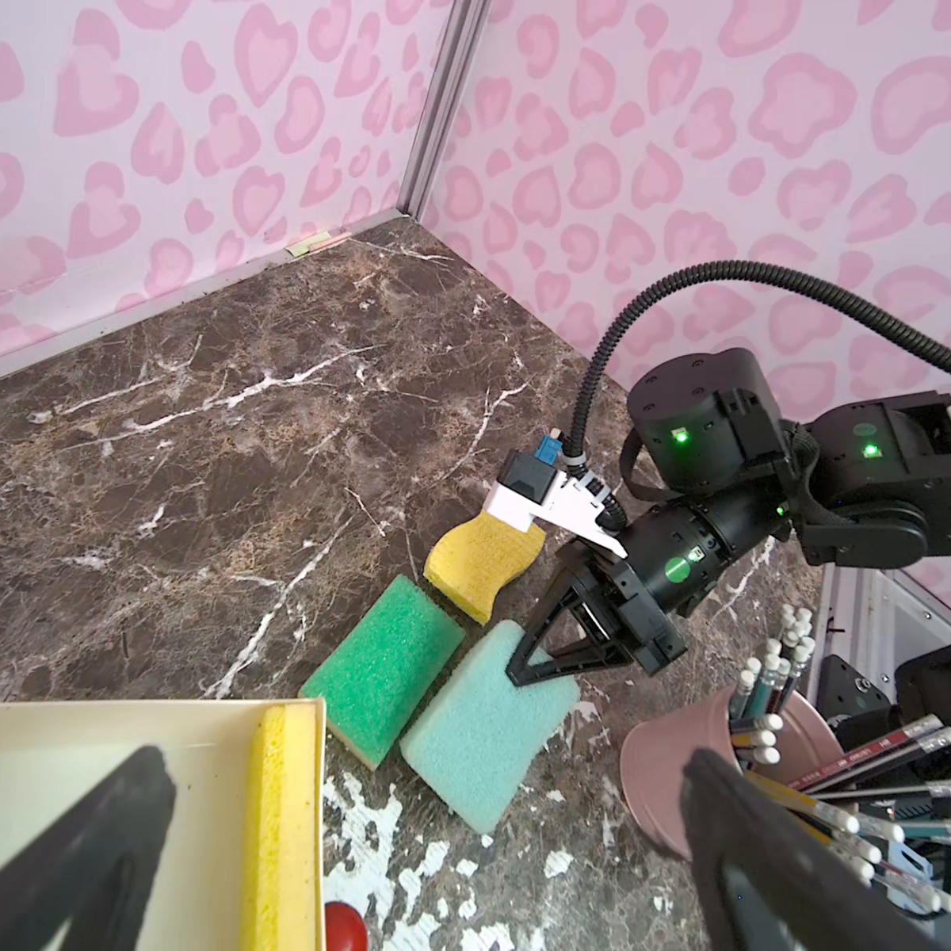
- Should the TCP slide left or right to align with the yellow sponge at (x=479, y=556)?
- right
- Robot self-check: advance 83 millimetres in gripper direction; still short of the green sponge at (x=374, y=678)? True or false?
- true
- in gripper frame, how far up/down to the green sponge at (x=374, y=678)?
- down by 195 millimetres
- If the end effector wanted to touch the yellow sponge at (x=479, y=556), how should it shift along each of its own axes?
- right by 47 millimetres, down by 170 millimetres and forward by 305 millimetres
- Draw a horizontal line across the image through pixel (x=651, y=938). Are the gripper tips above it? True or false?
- true
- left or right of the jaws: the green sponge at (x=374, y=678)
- left
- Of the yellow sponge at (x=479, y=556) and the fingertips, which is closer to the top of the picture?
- the yellow sponge at (x=479, y=556)
